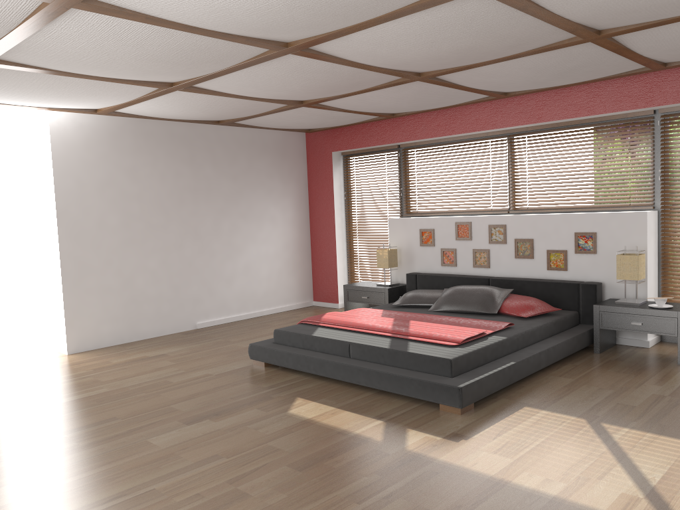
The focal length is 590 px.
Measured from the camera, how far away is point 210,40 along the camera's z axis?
3.48 m

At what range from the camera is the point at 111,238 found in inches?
244

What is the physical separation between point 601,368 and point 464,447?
195 cm

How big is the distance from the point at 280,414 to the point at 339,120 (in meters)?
3.80

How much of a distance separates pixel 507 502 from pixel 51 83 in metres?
4.08

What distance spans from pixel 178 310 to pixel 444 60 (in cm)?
425

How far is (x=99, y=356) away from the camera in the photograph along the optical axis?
5758 mm

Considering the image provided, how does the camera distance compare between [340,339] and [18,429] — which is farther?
[340,339]

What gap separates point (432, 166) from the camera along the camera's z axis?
6.97 metres

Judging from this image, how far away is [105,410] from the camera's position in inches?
163

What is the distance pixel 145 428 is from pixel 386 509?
72.1 inches

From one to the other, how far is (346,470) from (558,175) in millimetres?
4086

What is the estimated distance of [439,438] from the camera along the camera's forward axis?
11.1ft

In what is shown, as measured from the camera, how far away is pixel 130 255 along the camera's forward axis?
6.36m

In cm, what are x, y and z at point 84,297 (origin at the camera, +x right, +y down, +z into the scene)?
(-261, 43, 601)

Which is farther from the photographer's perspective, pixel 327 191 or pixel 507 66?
pixel 327 191

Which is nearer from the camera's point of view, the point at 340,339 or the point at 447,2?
the point at 447,2

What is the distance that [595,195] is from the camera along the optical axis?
223 inches

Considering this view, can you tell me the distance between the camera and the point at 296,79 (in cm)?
447

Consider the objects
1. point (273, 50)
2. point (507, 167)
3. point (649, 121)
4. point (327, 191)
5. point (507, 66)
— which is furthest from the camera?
point (327, 191)

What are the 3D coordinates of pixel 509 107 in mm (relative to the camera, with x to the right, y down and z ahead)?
(1736, -1511, 6024)

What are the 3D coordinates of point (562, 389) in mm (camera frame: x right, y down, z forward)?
(1572, 949, 4155)

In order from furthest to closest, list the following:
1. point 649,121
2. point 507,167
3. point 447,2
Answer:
point 507,167 → point 649,121 → point 447,2
